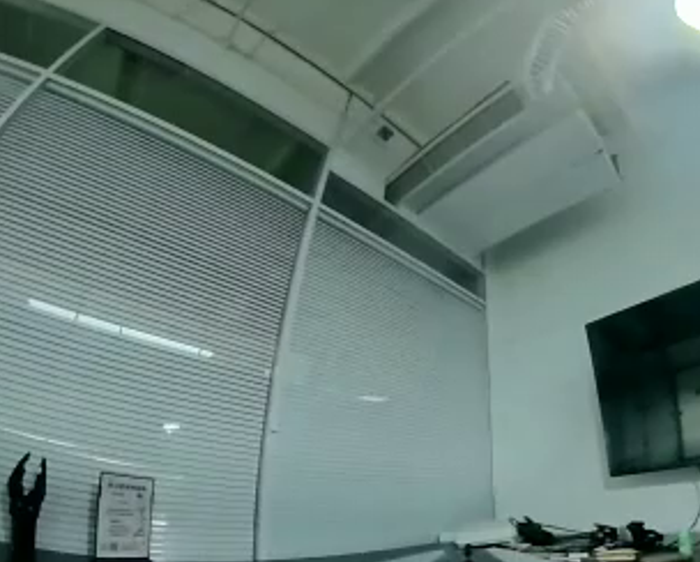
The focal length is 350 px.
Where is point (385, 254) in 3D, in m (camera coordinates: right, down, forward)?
(0.181, -0.141, 1.867)

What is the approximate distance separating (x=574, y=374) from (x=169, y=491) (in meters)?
1.789

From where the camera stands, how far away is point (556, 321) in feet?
5.615

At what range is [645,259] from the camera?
1.404 metres

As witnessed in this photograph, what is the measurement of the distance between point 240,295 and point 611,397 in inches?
60.35

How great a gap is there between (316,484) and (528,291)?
1.653m

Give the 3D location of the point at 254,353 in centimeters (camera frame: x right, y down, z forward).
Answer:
(-34.9, 24.8, 127.5)

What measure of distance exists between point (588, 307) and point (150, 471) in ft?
6.649

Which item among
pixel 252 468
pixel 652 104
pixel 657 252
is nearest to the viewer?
pixel 252 468

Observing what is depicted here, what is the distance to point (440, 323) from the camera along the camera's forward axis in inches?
74.15

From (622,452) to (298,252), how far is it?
1.597 m

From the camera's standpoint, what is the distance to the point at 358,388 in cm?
142.7

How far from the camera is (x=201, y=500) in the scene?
954mm

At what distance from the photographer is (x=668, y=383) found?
0.898 m

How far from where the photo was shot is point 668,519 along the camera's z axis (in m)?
0.755

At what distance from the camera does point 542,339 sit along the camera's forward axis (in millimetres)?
1732

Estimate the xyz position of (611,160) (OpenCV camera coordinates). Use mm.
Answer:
(1277, -720, 1499)

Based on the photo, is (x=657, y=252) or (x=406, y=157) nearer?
(x=657, y=252)

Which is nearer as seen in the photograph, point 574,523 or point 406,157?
point 574,523

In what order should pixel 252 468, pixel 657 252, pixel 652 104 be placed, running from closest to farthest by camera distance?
1. pixel 252 468
2. pixel 657 252
3. pixel 652 104

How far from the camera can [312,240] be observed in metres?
1.645

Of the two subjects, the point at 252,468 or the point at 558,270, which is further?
the point at 558,270

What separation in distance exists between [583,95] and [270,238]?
190.3 cm
